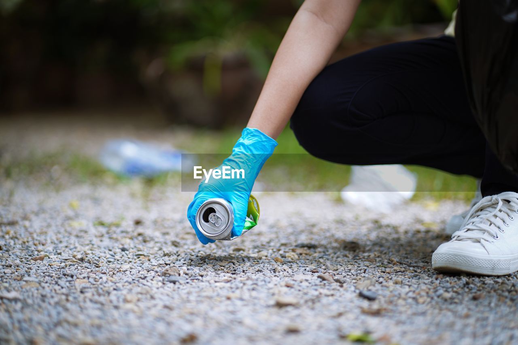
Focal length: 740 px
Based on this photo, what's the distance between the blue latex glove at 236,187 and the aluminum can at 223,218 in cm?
6 centimetres
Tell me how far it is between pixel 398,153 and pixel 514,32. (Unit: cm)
39 centimetres
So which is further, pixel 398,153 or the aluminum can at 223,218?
pixel 398,153
